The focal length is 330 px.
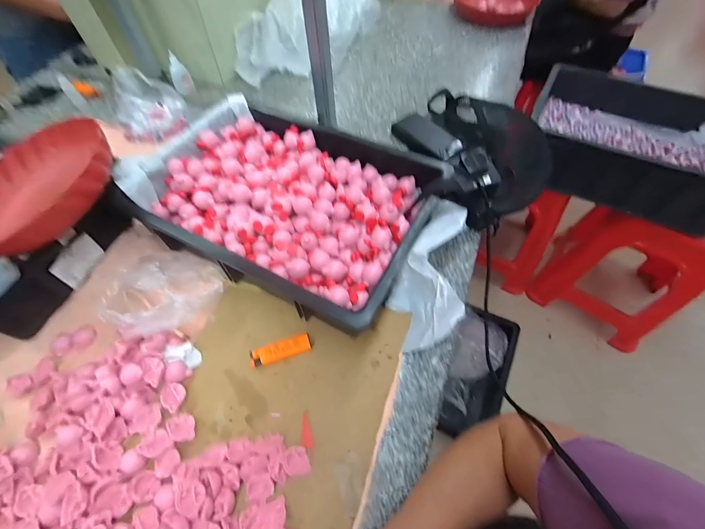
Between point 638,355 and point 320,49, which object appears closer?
point 320,49

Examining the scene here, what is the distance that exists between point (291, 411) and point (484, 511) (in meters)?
0.233

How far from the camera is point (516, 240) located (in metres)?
1.628

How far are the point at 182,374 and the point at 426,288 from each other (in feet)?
1.150

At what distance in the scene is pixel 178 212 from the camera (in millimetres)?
533

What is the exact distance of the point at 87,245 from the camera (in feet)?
1.703

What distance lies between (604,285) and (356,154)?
1516 mm

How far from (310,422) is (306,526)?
3.92 inches

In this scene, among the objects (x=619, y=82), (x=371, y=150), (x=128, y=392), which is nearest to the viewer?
(x=128, y=392)

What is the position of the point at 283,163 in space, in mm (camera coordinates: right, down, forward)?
(-121, -177, 577)

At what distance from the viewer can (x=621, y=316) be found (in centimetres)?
114.5

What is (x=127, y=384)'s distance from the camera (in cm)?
41.2

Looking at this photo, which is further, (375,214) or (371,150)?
(371,150)

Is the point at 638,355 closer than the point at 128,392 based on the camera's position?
No

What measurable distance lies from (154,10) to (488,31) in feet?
2.929

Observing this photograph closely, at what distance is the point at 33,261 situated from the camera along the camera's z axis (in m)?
0.448

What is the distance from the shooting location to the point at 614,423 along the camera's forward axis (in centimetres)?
120.9

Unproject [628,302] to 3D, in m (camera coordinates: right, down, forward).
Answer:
(1.234, 0.172, 1.467)

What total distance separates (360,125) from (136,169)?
450 millimetres

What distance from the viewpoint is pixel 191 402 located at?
0.419 meters

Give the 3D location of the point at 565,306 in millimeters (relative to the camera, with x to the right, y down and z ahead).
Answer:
(823, 164, 1267)

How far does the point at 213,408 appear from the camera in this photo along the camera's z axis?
0.416 m

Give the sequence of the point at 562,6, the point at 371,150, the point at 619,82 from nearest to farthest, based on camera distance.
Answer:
the point at 371,150 < the point at 619,82 < the point at 562,6
